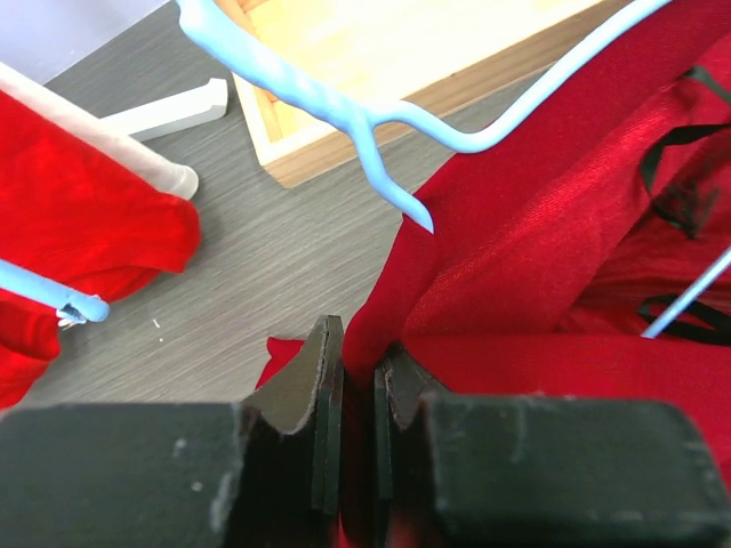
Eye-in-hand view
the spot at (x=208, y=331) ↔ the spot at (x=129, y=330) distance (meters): 0.089
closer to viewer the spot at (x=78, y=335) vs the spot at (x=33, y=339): spot at (x=33, y=339)
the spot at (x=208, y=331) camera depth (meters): 0.410
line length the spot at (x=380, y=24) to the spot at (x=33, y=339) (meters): 0.425
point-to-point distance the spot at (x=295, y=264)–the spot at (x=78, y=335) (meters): 0.244
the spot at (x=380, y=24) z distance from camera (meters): 0.430
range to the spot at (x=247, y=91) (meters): 0.395
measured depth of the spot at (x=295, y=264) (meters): 0.401
